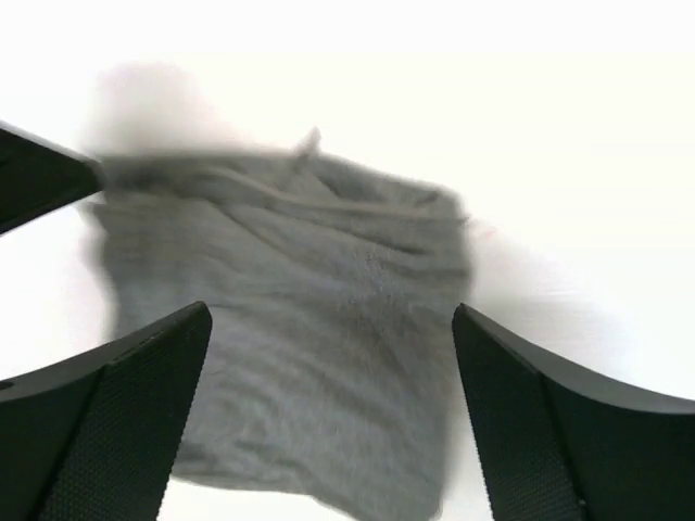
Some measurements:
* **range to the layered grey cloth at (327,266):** 26 cm
